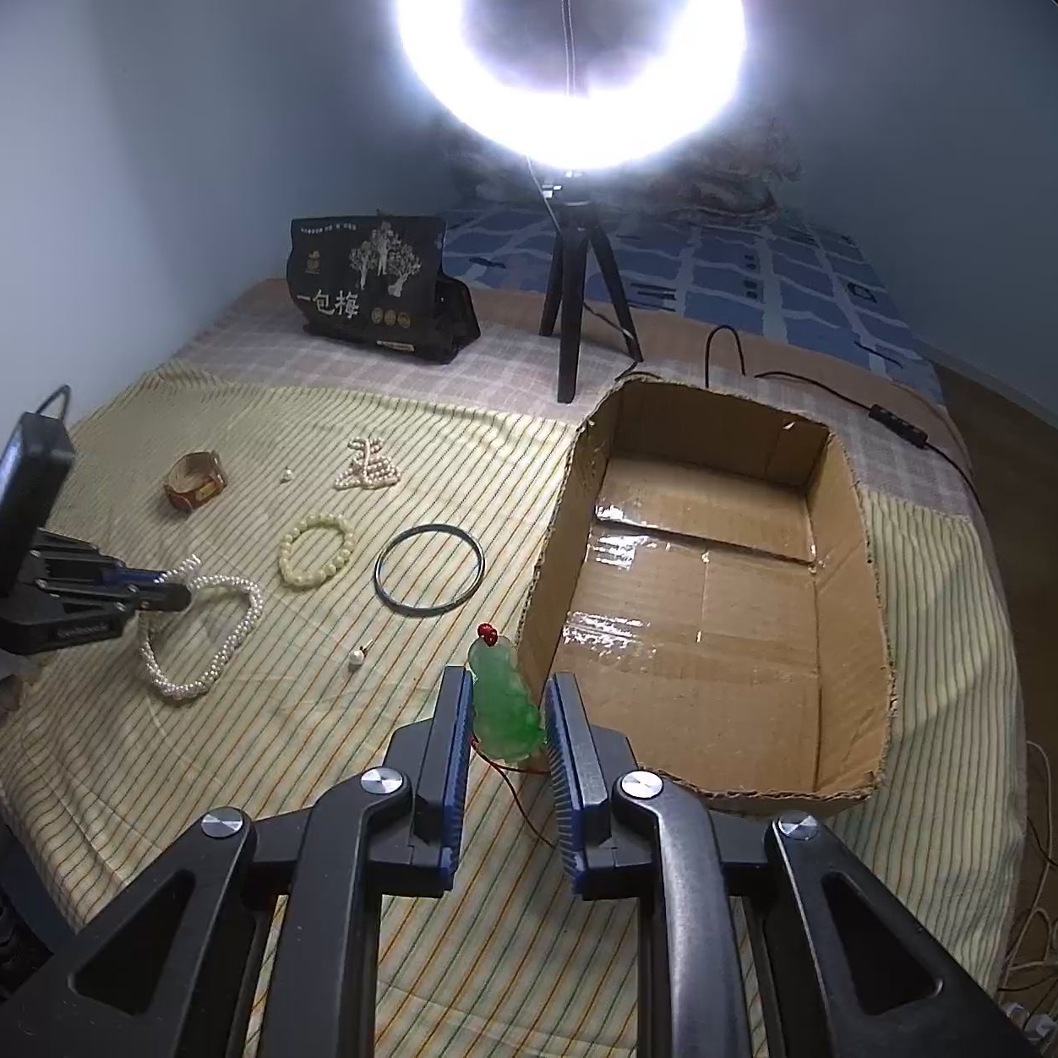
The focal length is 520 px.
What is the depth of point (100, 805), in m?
0.218
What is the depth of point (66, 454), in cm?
17.5
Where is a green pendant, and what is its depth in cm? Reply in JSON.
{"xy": [504, 704], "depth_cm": 11.9}
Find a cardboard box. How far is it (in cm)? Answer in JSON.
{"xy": [717, 602], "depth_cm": 28.9}
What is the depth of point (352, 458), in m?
0.403
